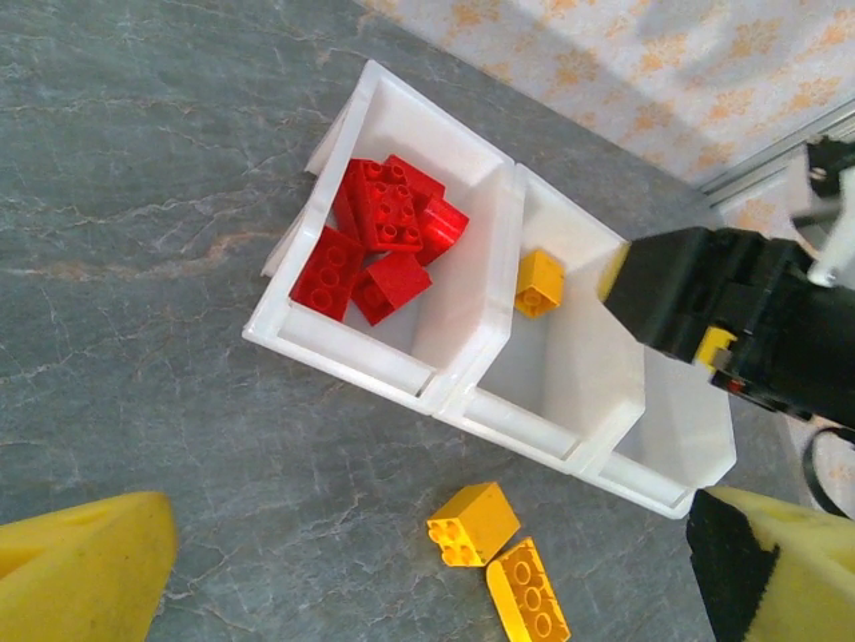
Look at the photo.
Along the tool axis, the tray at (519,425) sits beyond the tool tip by 8 in.
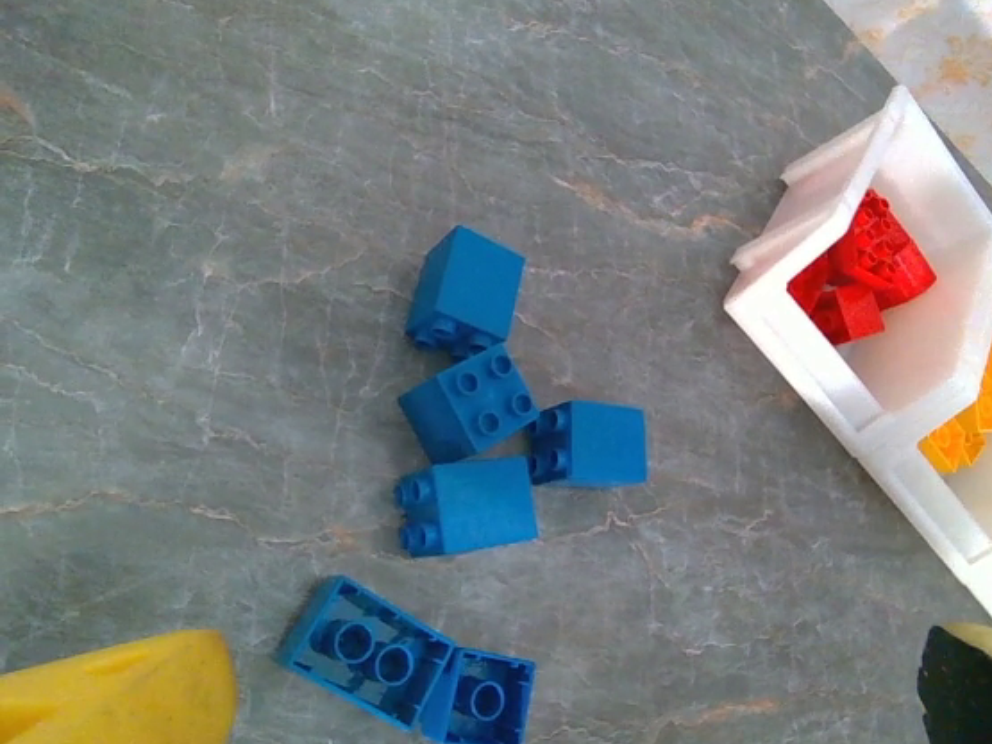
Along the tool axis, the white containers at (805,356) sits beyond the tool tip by 11 in.
